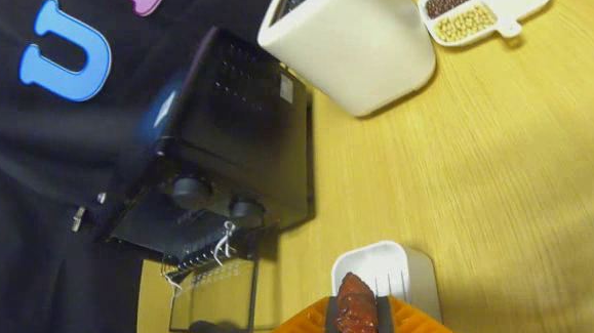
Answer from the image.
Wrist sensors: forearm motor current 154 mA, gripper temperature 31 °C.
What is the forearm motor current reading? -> 154 mA
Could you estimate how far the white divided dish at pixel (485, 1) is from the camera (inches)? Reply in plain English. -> I'd say 10.5 inches.
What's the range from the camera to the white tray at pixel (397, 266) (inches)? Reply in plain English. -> Maybe 9.0 inches.
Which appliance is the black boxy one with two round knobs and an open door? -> A toaster oven
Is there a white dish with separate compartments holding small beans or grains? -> Yes
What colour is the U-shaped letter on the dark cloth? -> Blue
